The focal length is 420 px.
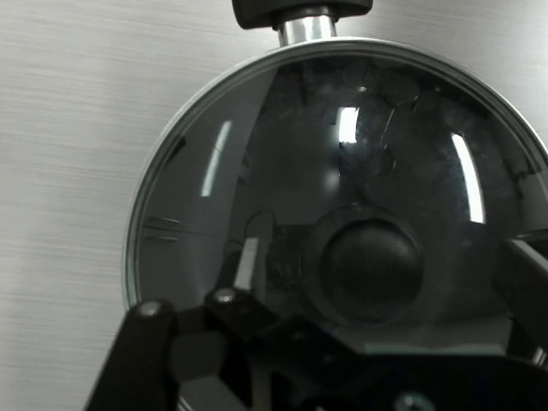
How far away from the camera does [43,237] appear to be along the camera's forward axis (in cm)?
34.0

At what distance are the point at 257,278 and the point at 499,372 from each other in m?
0.069

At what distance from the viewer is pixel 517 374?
8.7 centimetres

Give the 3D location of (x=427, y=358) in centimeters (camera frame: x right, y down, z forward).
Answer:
(3.5, 3.5, 9.4)

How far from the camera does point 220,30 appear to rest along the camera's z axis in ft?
1.114

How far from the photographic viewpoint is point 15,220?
13.39 inches

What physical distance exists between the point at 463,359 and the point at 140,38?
334mm

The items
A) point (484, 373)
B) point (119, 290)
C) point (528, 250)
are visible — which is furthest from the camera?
point (119, 290)

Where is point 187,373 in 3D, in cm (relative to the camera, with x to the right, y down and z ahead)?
(-2.3, 4.4, 11.2)

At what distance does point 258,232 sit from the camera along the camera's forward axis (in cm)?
20.8

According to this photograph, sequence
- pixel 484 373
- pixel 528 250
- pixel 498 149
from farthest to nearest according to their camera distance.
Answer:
pixel 498 149, pixel 528 250, pixel 484 373

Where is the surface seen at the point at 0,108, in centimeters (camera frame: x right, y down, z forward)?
(-21.2, -7.6, 34.1)

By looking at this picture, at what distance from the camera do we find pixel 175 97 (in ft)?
1.114

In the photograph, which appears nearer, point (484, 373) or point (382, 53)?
point (484, 373)

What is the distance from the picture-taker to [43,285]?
0.339m

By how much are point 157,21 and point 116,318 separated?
0.781 ft

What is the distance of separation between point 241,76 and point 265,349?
161mm

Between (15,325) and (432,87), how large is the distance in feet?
1.137

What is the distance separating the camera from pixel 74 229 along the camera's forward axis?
1.113 ft

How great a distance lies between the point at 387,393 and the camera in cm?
7.3

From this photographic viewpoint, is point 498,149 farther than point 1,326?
No

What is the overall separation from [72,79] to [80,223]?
11.4 cm

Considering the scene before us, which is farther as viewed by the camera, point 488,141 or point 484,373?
point 488,141
